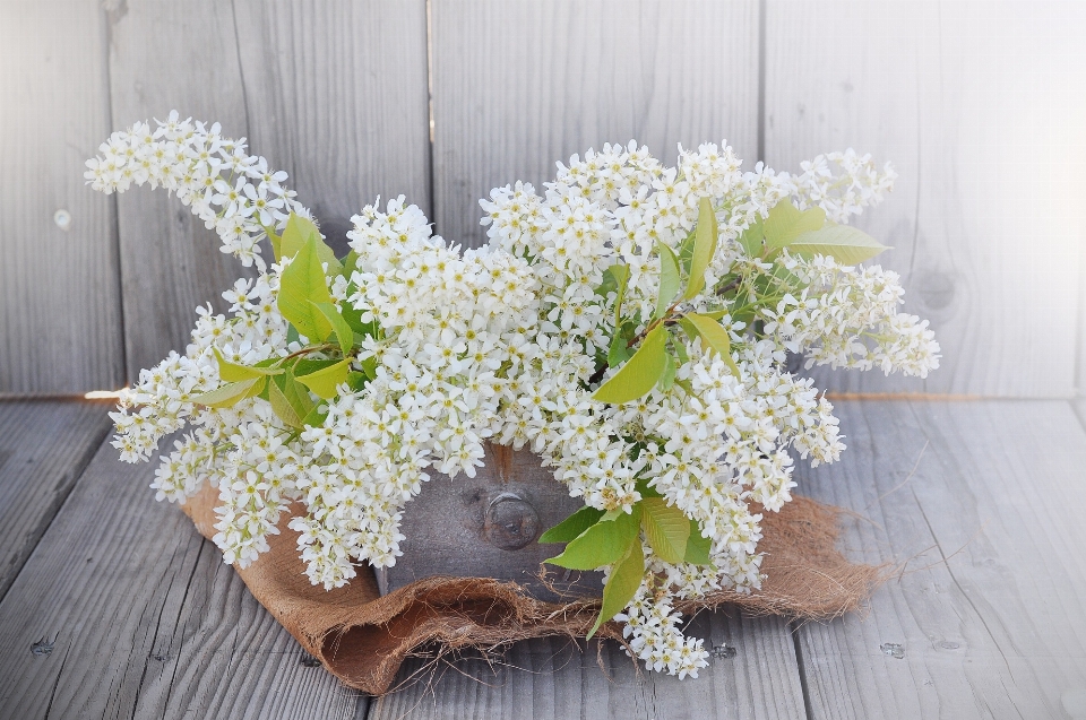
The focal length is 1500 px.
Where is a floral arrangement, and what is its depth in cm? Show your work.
Location: (520, 356)
Edges: (140, 376), (934, 356)
Apparent span = √((934 − 140)² + (376 − 356)²) = 794 px
Actual span ≈ 43.3 cm
Depth = focal length × actual span ÷ apparent span = 1500 × 43.3 ÷ 794 = 81.8 cm
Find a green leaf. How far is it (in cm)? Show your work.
Location: (306, 293)
Edges: (309, 236), (310, 340)
Apparent span = √((310 − 309)² + (340 − 236)²) = 104 px
Actual span ≈ 5.6 cm
Depth = focal length × actual span ÷ apparent span = 1500 × 5.6 ÷ 104 = 80.8 cm
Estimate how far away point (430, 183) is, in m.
1.129
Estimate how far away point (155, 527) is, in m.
1.015
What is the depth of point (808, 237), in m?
0.850
